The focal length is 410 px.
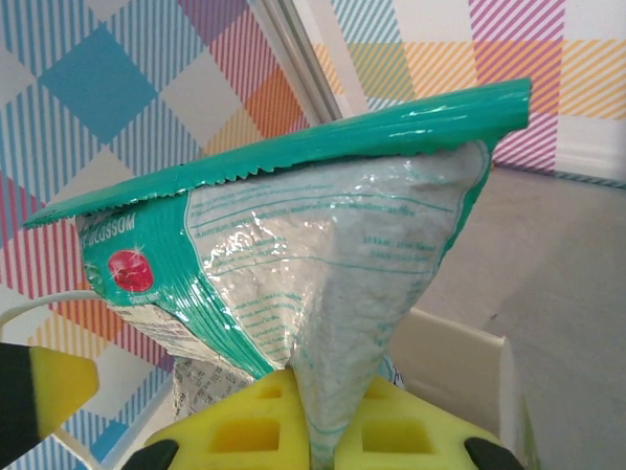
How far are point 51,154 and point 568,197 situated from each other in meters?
0.566

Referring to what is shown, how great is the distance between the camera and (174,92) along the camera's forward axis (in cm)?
49.4

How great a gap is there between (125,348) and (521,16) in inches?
23.33

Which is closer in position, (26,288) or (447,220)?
(447,220)

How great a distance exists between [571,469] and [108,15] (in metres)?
0.596

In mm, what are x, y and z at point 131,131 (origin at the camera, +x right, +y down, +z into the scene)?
(-207, -118, 468)

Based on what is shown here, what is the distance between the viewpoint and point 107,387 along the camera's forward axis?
53.4 centimetres

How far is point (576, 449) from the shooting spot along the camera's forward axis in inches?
13.19

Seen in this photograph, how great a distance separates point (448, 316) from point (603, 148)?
0.252 m

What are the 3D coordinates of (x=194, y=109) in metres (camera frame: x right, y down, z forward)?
(-0.150, -0.159, 0.520)

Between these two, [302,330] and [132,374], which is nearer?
[302,330]

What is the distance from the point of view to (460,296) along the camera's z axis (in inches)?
17.84

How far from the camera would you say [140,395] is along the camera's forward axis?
578mm

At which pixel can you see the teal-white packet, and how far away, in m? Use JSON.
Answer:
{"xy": [330, 261], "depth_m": 0.065}

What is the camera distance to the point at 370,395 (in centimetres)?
7.8

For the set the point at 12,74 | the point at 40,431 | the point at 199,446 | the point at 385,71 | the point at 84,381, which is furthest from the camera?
the point at 385,71

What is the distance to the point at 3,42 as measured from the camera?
36.4 centimetres

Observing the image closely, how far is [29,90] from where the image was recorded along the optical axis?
1.270 ft
